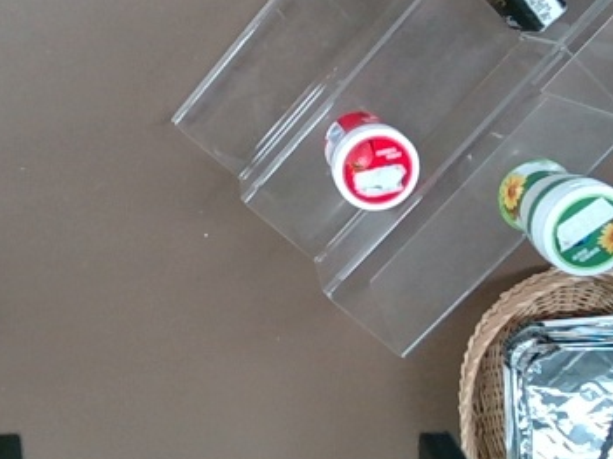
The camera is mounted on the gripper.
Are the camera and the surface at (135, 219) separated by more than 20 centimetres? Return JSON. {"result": true}
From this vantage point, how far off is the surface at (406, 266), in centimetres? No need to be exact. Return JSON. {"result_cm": 58}
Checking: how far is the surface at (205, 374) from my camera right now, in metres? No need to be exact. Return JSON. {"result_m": 0.66}
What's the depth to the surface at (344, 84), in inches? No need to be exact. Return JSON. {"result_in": 23}
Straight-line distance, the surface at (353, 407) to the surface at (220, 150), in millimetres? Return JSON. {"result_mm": 286}
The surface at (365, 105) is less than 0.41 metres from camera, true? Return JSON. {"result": false}
